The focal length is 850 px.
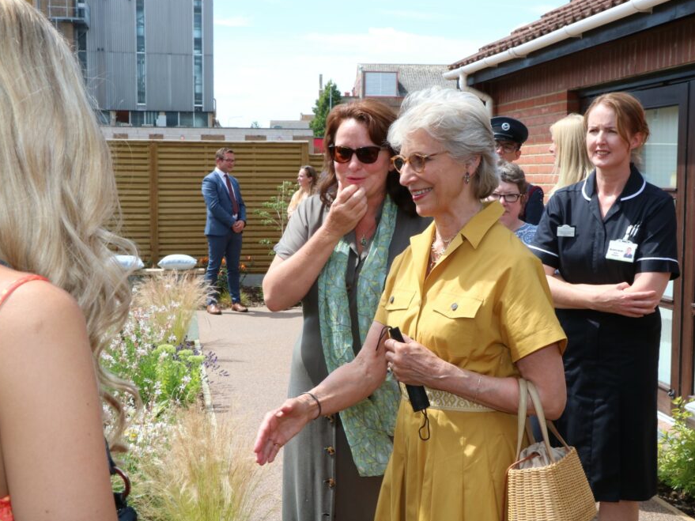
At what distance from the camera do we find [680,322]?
617cm

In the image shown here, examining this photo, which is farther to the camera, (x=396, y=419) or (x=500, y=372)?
(x=396, y=419)

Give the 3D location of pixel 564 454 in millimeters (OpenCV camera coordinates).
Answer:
(635, 568, 2463)

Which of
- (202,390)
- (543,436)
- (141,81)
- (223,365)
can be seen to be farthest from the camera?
(141,81)

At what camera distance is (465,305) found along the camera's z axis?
2.54 meters

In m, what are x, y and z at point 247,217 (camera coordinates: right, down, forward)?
(-2.02, -0.87, 17.29)

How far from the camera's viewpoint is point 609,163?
13.1 ft

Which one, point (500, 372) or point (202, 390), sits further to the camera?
point (202, 390)

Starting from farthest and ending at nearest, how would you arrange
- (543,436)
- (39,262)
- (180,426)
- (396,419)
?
(180,426)
(396,419)
(543,436)
(39,262)

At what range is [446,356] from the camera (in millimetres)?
2595

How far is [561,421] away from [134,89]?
6171 cm

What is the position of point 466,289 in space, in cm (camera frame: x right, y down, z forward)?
(36, 9, 257)

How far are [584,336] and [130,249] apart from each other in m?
2.76

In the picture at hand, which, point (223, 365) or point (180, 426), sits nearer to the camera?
point (180, 426)

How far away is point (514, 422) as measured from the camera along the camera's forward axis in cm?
261

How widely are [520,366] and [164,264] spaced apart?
12733 mm

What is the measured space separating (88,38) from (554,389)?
6211 centimetres

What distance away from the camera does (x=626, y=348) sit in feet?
12.8

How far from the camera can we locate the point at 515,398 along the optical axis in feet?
8.17

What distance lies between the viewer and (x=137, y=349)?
7.63 meters

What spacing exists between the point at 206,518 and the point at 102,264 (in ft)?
9.76

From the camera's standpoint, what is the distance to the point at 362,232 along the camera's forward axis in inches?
132

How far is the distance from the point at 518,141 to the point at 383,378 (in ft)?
11.0
